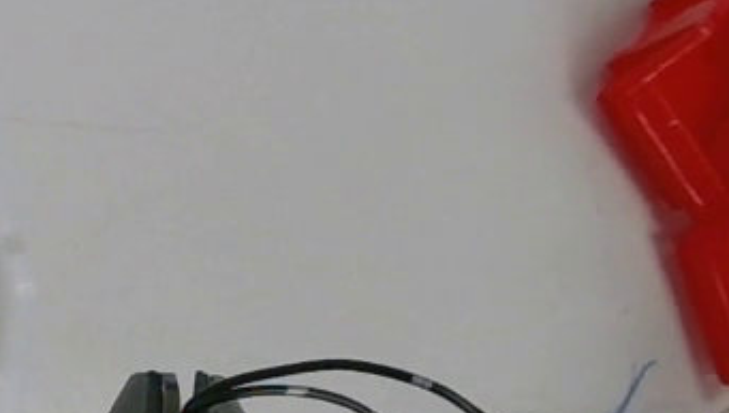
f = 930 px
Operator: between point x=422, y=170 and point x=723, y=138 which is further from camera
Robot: point x=723, y=138
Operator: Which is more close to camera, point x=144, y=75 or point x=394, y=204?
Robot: point x=144, y=75
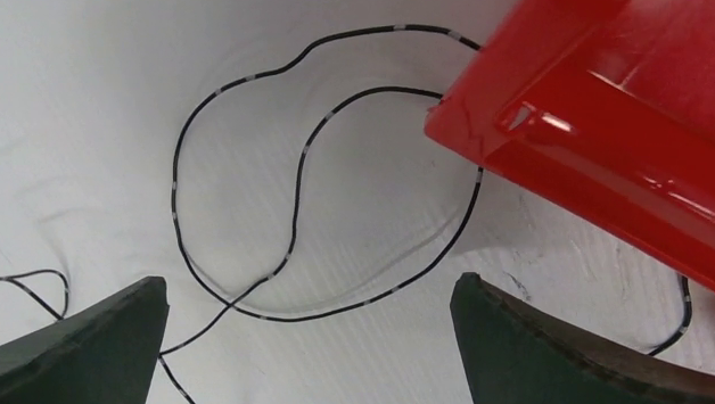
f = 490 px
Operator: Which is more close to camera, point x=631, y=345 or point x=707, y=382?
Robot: point x=707, y=382
